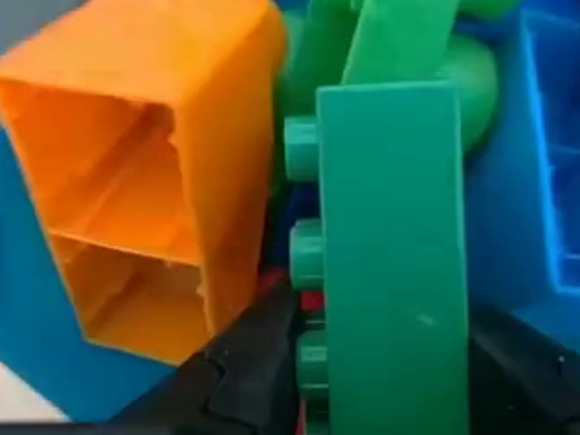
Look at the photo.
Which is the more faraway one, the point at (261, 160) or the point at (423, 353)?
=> point at (261, 160)
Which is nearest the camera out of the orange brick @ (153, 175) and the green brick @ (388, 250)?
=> green brick
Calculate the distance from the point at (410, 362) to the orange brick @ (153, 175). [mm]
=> 57
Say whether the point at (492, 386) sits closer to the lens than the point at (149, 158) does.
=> Yes.
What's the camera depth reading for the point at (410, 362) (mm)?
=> 82
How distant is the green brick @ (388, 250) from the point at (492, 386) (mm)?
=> 22
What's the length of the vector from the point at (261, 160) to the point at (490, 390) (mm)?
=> 58
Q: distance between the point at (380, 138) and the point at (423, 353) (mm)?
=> 30
